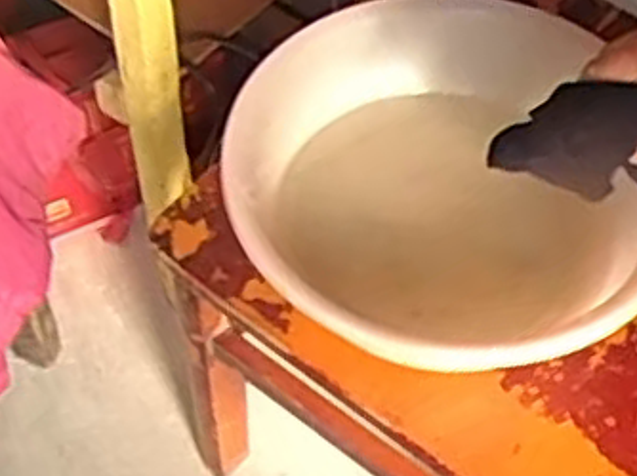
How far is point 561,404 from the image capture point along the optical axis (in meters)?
0.694

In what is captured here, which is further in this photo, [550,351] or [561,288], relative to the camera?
[561,288]

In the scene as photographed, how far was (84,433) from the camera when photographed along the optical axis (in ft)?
3.696

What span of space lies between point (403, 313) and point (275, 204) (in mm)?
107

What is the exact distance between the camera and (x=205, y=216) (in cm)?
77.2

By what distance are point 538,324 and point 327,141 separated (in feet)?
0.622

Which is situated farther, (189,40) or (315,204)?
(189,40)

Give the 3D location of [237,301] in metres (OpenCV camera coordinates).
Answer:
(-0.053, 0.042, 0.738)

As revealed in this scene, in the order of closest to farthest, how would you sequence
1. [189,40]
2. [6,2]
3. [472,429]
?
[472,429]
[189,40]
[6,2]

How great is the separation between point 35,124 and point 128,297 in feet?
1.433

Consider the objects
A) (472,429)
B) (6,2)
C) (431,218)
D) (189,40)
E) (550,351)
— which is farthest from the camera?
(6,2)

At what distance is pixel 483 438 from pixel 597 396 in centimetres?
7.8

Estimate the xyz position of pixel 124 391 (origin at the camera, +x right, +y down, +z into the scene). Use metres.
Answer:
(-0.200, 0.159, 1.152)

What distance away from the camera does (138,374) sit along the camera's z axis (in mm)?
1162

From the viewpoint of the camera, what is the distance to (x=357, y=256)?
724 mm

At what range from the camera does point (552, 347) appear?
2.023 ft

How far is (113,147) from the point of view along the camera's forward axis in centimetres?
115.5

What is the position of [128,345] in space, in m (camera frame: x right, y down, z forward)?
(-0.200, 0.114, 1.180)

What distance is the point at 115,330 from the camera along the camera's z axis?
1.190 meters

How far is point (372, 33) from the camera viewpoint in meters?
0.758

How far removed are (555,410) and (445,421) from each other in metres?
0.070

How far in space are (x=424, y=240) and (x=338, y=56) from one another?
0.135 m

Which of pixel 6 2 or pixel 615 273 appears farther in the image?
pixel 6 2
